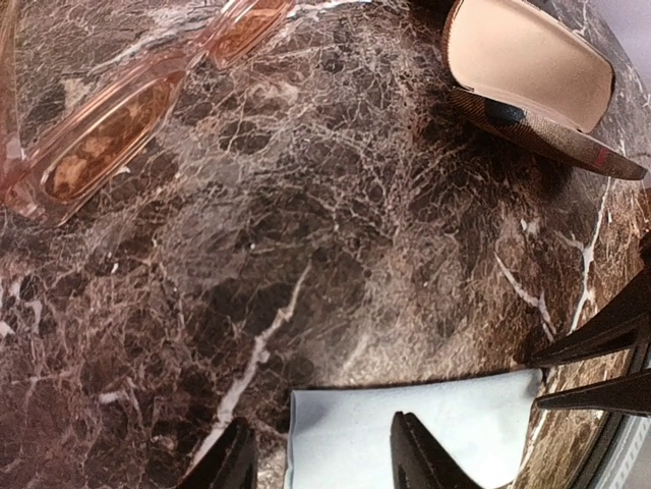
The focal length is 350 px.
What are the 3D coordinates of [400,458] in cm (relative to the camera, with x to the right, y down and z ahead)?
(2.4, 6.1, 8.5)

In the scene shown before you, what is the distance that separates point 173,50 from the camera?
123 millimetres

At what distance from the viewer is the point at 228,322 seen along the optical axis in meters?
0.118

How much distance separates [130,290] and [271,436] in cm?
7.3

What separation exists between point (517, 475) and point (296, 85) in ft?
0.778

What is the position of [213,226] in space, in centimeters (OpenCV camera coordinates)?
(-3.7, -0.7, 12.0)

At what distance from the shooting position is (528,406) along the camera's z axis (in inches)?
6.11

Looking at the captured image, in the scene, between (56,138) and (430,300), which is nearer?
(56,138)

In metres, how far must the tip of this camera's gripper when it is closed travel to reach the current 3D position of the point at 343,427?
0.036

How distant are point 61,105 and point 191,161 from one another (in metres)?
0.063

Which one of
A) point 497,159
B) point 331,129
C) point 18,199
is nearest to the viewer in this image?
point 18,199

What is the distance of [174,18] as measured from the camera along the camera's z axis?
125mm

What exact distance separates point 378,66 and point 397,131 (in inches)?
1.42

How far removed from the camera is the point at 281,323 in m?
0.123

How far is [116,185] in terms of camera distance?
11.1cm

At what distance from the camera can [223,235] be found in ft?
0.397

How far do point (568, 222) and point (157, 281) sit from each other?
0.230 m

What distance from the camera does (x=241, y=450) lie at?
7.6 cm

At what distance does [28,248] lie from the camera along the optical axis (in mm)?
97

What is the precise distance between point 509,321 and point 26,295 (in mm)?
213

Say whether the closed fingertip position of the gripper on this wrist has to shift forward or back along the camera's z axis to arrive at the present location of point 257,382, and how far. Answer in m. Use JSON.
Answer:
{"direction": "forward", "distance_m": 0.025}

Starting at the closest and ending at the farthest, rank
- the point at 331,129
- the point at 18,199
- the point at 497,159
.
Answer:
the point at 18,199, the point at 331,129, the point at 497,159

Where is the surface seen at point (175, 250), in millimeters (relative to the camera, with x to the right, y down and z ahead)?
(-49, 2, 115)

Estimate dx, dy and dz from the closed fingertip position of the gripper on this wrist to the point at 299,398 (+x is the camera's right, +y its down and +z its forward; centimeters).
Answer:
(-0.9, 0.1, 2.6)

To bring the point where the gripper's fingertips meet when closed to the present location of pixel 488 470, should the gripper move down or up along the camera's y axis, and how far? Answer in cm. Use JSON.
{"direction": "down", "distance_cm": 6.4}

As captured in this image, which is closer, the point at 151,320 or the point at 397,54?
the point at 151,320

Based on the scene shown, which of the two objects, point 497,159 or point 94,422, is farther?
point 497,159
